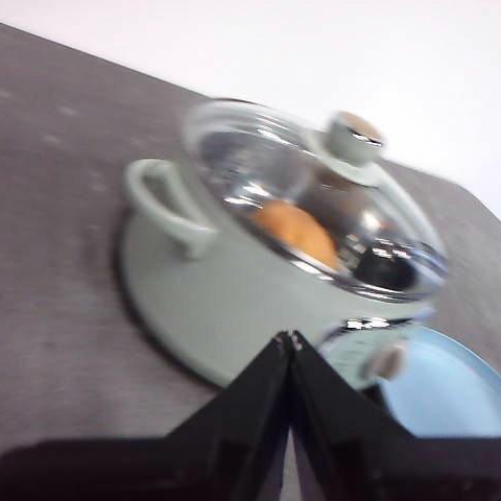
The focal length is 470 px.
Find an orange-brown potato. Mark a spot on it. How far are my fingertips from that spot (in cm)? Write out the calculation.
Where the fingertips would meet: at (288, 346), depth ≈ 13.3 cm
Orange-brown potato: at (296, 231), depth ≈ 37.2 cm
Forward = object depth - fingertip depth = 37.2 - 13.3 = 23.9 cm
Right of the fingertips ≈ 0.7 cm
Down from the fingertips ≈ -4.3 cm
Straight-line distance = sqrt(forward^2 + right^2 + down^2) = sqrt(23.9^2 + 0.7^2 + (-4.3)^2) = 24.3 cm
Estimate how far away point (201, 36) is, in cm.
75.1
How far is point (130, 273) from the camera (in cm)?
35.3
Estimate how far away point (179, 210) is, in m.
0.300
